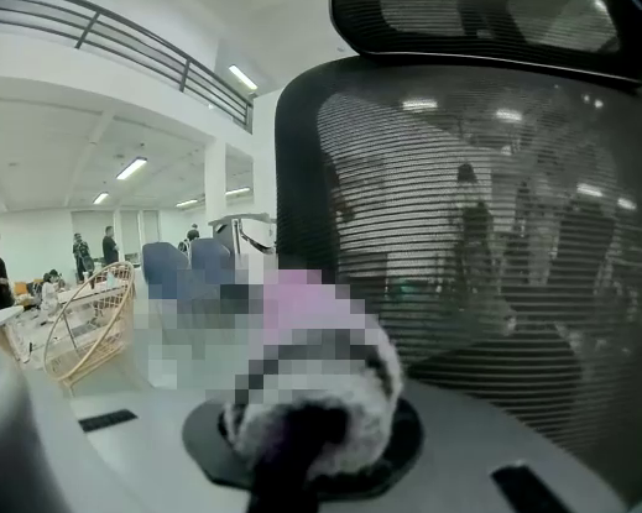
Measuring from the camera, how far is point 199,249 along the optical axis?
5.252ft

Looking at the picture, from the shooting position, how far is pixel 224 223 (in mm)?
1906

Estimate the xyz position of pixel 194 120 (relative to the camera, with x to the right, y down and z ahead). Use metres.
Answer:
(-1.609, -1.819, 1.872)

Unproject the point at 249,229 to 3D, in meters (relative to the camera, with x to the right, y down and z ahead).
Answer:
(-0.794, -0.310, 1.993)

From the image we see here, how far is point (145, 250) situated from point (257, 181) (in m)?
2.414

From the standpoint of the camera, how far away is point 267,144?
2.951 meters

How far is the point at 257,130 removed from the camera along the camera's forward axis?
298.3cm

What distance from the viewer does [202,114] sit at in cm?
194.8

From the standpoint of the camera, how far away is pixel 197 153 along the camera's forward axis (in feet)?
9.612

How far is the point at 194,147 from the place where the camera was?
8.877 ft

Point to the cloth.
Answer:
(321, 325)

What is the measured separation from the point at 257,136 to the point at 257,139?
2.11 inches

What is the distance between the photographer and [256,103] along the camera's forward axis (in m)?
2.918
